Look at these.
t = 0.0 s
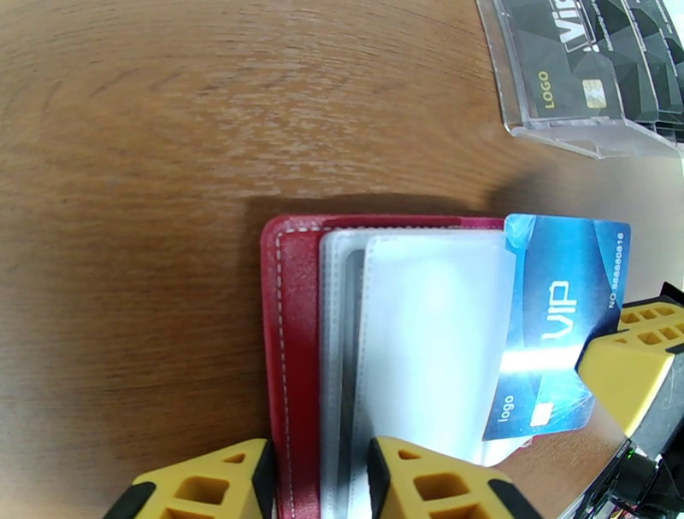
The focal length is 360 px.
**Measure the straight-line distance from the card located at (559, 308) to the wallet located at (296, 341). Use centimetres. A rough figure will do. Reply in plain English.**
The actual distance between the card located at (559, 308) and the wallet located at (296, 341) is close to 8 cm.

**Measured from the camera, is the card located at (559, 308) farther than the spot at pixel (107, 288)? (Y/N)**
Y.

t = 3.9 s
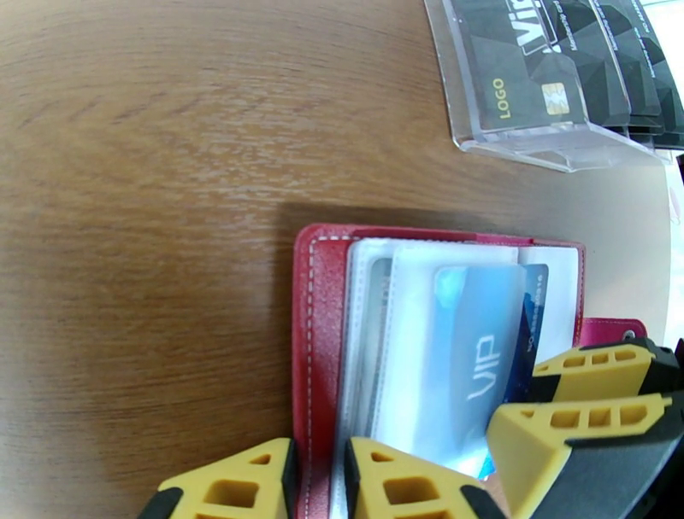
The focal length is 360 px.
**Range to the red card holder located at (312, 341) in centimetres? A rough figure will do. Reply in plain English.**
As far as I can tell, the red card holder located at (312, 341) is 8 cm from the camera.

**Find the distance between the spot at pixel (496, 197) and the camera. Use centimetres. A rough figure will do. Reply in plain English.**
The spot at pixel (496, 197) lies at roughly 12 cm from the camera.

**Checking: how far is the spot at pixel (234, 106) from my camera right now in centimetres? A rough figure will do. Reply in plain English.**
Along the camera's viewing axis, the spot at pixel (234, 106) is 8 cm out.

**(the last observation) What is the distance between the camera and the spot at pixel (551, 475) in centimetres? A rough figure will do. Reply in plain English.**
From the lens, the spot at pixel (551, 475) is about 7 cm away.

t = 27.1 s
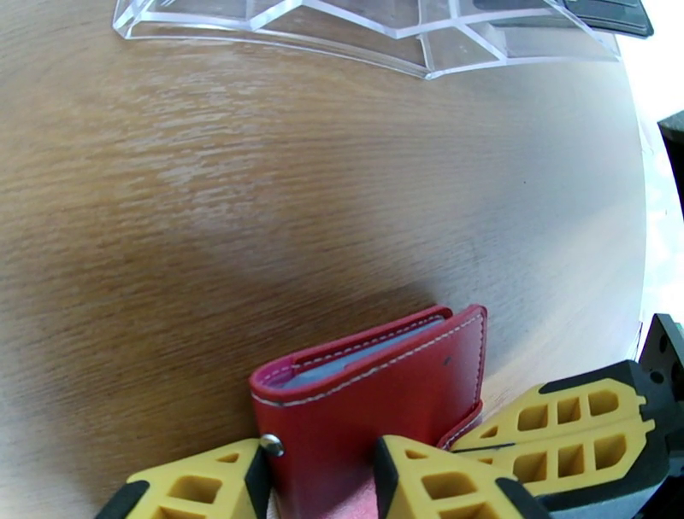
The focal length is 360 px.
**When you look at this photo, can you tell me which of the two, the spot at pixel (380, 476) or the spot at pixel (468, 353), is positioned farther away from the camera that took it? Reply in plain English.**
Given the spot at pixel (380, 476) and the spot at pixel (468, 353), the farther one from the lens is the spot at pixel (468, 353).

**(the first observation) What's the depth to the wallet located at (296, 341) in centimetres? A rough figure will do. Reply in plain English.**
The wallet located at (296, 341) appears at a camera distance of 8 cm.

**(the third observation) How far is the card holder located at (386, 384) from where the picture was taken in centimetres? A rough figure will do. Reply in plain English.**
The depth of the card holder located at (386, 384) is 8 cm.

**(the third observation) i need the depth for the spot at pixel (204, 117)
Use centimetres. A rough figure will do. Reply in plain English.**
From where the picture was taken, the spot at pixel (204, 117) is about 7 cm away.

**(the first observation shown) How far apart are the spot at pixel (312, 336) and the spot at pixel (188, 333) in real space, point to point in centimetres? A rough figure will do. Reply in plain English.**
The spot at pixel (312, 336) and the spot at pixel (188, 333) are 3 cm apart.

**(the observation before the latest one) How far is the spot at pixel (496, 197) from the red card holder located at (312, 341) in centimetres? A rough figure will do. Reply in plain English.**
The spot at pixel (496, 197) and the red card holder located at (312, 341) sit about 8 cm from each other.

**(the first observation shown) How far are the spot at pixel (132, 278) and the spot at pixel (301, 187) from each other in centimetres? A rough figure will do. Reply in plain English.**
Straight-line distance, the spot at pixel (132, 278) to the spot at pixel (301, 187): 4 cm.

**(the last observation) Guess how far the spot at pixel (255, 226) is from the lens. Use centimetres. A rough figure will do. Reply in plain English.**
The range from the camera to the spot at pixel (255, 226) is 8 cm.

